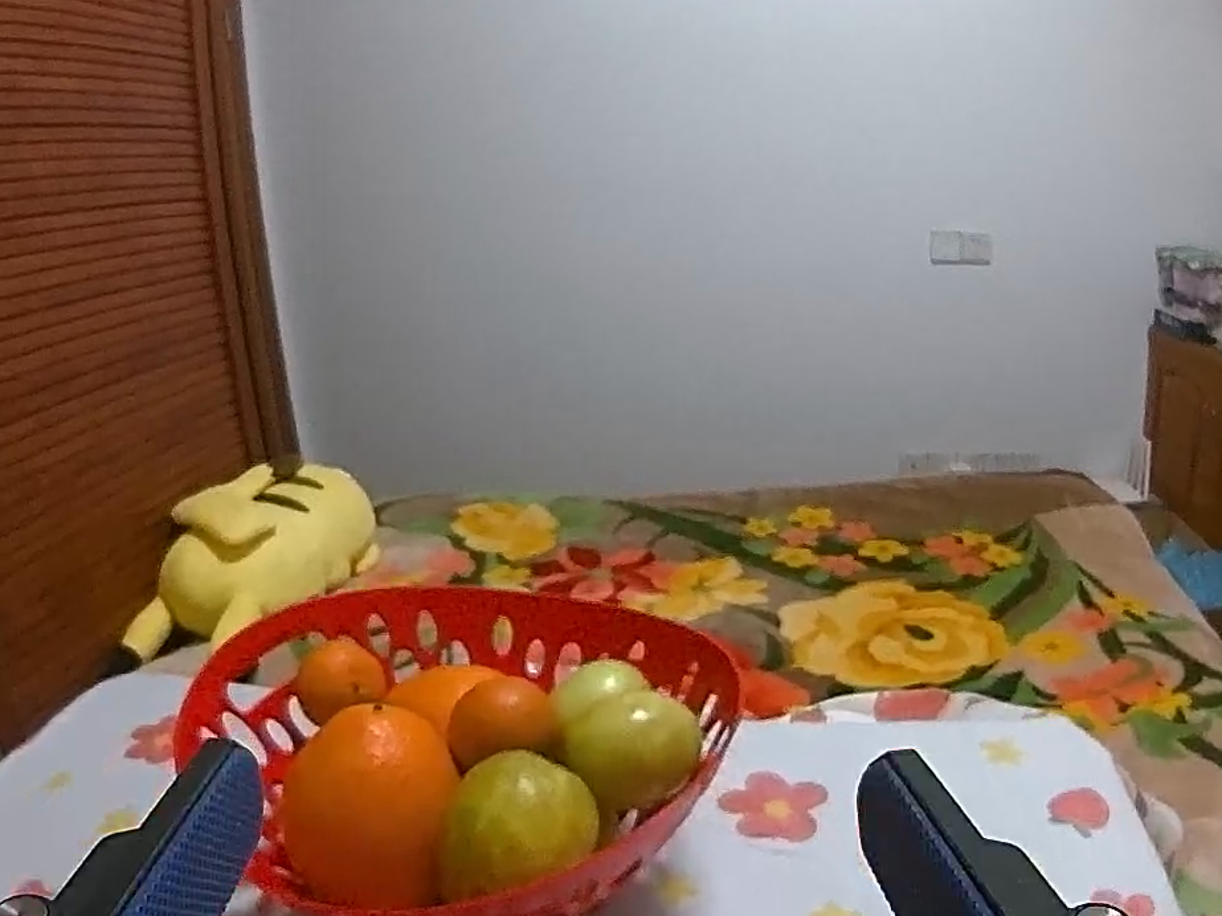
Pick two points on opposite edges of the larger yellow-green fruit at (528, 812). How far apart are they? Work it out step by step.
True size ≈ 5.4 cm
Endpoints: (442, 837), (593, 795)
Apparent size = √((593 - 442)² + (837 - 795)²) = 157 px
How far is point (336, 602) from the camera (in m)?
0.426
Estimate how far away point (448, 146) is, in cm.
206.0
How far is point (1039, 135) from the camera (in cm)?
168.7
